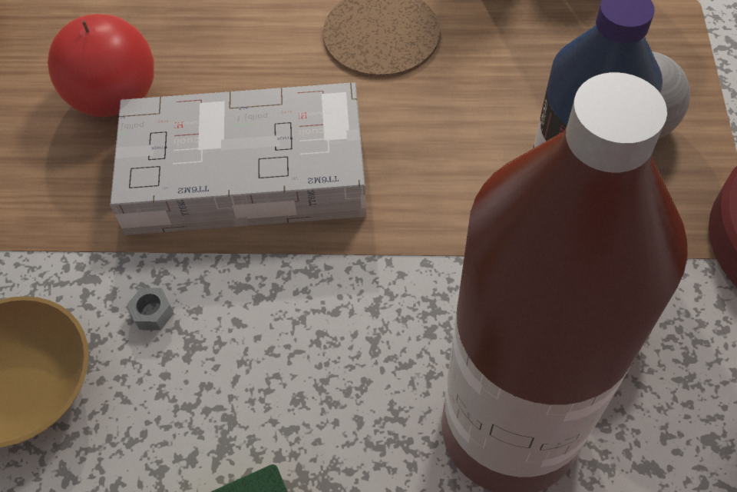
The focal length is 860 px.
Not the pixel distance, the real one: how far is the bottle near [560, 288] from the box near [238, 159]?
About 345 mm

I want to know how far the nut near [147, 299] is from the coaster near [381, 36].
About 296 mm

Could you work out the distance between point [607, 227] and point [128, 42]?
About 455 mm

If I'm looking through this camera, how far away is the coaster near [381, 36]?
About 720 mm

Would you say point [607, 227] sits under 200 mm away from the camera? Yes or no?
No

